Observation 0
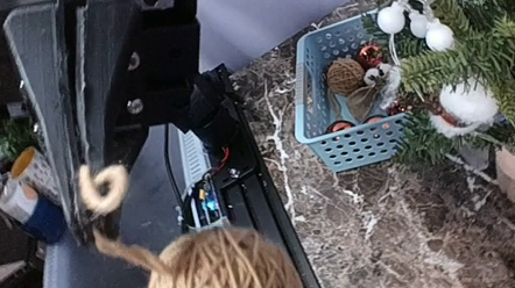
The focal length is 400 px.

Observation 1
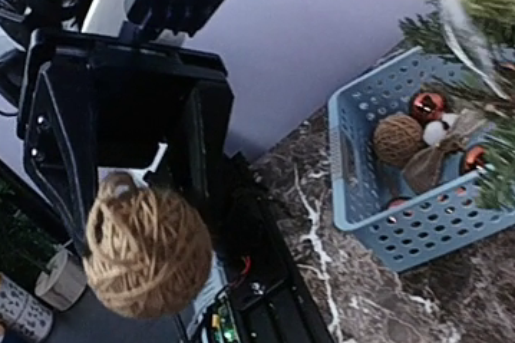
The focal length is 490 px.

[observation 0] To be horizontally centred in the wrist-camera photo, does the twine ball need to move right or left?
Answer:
Left.
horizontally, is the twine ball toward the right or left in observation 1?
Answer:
Left.
